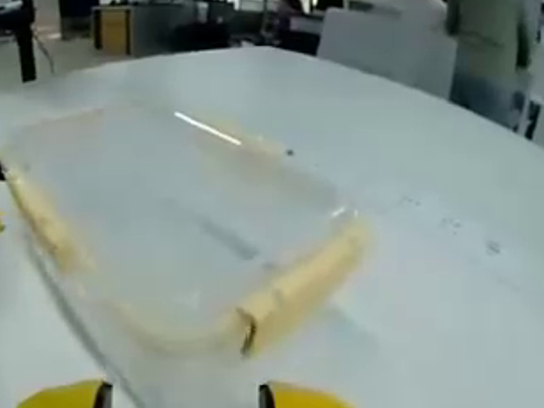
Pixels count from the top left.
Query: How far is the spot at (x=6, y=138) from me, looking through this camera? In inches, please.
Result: I'd estimate 13.0 inches.
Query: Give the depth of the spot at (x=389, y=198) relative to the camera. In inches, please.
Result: 12.6 inches, roughly.
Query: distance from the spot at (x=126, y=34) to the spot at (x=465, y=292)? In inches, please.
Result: About 198.5 inches apart.
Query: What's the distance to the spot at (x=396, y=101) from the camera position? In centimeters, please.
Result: Its depth is about 66.2 centimeters.
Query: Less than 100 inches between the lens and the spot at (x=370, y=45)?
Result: yes
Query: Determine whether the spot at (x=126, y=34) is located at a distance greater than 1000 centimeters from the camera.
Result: no
